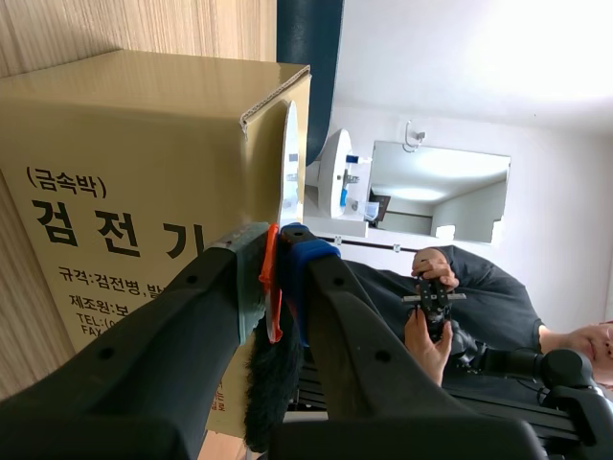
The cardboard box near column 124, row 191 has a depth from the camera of 133 millimeters.
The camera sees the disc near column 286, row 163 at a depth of 148 millimeters.
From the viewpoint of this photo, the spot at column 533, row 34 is 1565 millimeters away.
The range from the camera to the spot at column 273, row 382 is 175 millimeters.
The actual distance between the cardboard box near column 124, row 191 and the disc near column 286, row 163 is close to 60 millimeters.
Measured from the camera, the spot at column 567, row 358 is 865 millimeters away.
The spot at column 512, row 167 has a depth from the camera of 2442 millimeters.
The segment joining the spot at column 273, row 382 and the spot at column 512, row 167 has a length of 2673 millimeters.
